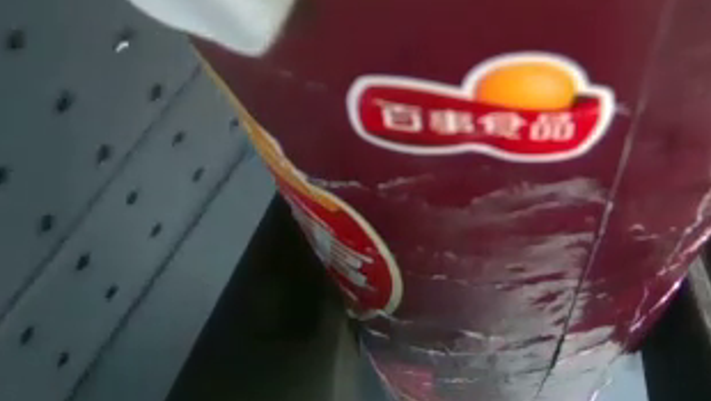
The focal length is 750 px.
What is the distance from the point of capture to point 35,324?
0.737 feet

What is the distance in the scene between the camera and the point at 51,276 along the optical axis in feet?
0.731

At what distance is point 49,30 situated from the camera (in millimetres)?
184

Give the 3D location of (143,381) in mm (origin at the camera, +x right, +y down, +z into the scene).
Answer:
(-69, 59, 260)

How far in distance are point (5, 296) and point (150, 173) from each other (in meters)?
0.056

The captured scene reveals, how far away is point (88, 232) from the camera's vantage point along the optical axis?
230mm

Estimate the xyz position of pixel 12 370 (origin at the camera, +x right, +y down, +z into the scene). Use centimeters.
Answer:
(-9.5, 4.7, 22.4)

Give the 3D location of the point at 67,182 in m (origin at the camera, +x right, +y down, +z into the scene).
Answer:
(-0.078, -0.005, 0.213)

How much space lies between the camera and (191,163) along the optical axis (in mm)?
264

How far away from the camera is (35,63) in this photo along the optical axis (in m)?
0.185

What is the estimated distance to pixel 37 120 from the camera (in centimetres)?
19.3

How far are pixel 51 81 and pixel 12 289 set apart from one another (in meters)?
0.059

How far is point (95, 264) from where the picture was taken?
0.238 metres

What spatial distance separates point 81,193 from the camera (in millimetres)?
219
